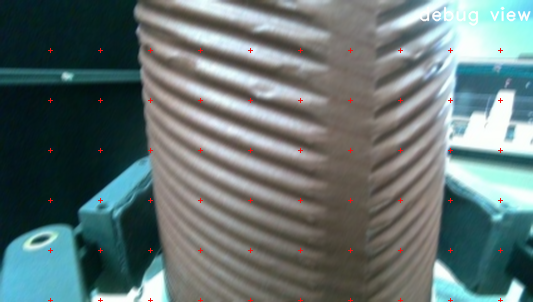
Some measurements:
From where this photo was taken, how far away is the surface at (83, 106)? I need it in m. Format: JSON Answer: {"answer_m": 0.91}
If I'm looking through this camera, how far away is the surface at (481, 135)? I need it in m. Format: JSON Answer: {"answer_m": 1.35}
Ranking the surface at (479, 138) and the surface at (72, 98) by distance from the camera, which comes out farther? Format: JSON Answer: {"answer": "surface at (479, 138)"}
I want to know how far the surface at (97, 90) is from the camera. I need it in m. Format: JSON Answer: {"answer_m": 0.94}
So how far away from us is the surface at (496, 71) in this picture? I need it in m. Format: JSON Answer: {"answer_m": 1.49}
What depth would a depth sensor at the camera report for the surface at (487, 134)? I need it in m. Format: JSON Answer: {"answer_m": 1.33}
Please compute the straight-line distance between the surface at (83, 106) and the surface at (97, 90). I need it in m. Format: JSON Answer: {"answer_m": 0.07}
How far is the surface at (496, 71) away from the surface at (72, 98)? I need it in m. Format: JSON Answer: {"answer_m": 2.01}
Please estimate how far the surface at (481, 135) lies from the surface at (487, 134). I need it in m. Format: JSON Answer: {"answer_m": 0.02}
